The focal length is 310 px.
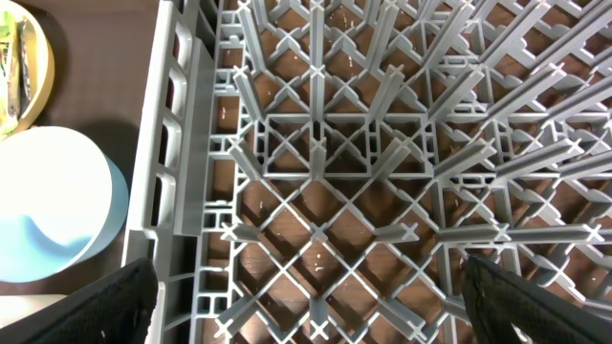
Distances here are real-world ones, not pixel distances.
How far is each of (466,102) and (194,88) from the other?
0.782 feet

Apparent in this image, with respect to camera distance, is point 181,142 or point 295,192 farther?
point 295,192

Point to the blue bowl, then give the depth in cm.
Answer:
(48, 206), 27.8 cm

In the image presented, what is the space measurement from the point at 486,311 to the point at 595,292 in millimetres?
258

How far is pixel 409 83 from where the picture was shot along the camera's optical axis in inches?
11.39

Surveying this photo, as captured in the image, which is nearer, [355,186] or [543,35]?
[355,186]

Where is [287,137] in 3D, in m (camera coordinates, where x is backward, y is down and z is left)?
(-0.286, -0.031, 0.014)

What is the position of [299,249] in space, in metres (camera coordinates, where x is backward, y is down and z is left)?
(-0.255, 0.065, 0.003)

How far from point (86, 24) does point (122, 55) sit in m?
0.060

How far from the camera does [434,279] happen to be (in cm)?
25.7

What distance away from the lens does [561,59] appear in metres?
0.299

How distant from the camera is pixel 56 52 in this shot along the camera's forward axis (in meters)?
0.320

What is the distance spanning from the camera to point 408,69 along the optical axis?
0.298 m

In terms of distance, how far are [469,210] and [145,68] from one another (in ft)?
1.089

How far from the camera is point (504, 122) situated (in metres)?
0.274

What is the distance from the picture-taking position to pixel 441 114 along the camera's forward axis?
264 millimetres

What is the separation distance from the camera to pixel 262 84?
0.299 meters

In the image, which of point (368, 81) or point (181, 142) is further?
point (368, 81)
